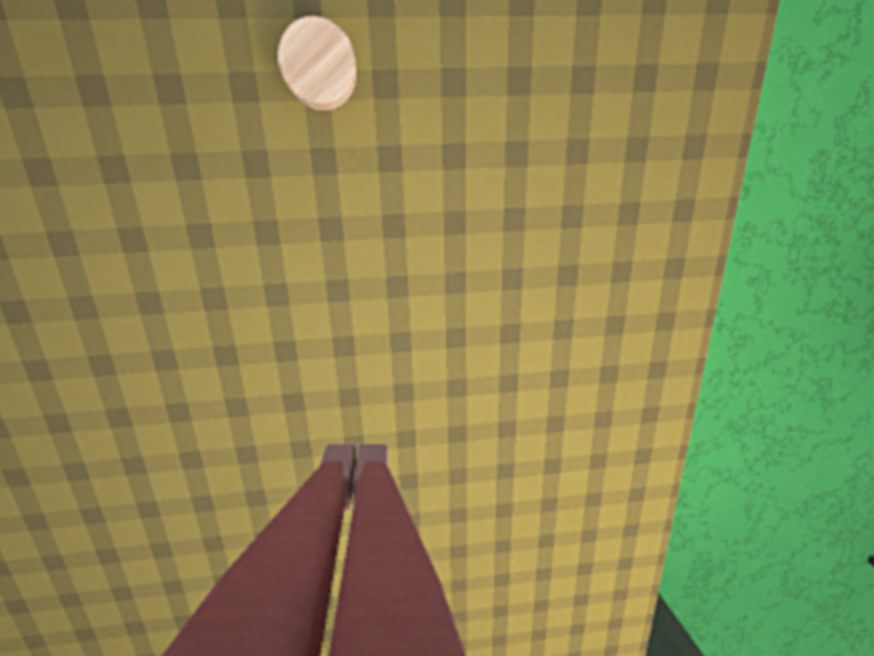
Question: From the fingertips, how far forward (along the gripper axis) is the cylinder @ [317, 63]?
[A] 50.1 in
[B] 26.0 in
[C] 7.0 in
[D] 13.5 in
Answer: C

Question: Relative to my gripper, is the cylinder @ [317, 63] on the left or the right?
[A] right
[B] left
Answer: B

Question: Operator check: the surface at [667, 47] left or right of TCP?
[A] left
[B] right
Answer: B

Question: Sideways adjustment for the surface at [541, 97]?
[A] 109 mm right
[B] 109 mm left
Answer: A

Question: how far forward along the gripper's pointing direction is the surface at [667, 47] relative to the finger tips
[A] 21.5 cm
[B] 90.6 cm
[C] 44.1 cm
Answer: A

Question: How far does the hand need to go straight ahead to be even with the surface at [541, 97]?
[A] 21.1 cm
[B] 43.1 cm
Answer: A

